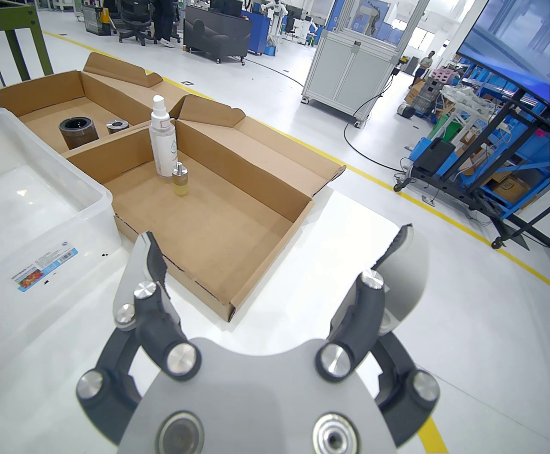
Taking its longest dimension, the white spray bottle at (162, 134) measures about 14 centimetres.
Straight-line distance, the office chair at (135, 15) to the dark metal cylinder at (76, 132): 450 centimetres.
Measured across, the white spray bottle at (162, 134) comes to 4 centimetres.
